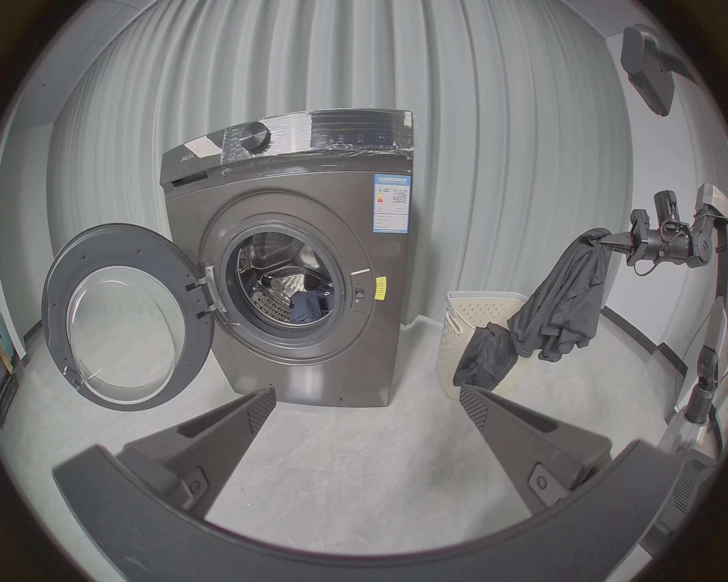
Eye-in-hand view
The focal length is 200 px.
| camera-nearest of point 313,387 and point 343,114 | point 343,114 |
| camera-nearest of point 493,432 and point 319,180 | point 493,432 |
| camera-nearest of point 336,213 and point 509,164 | point 336,213 |
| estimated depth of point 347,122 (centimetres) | 28.4 |
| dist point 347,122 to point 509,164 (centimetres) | 98.3 |
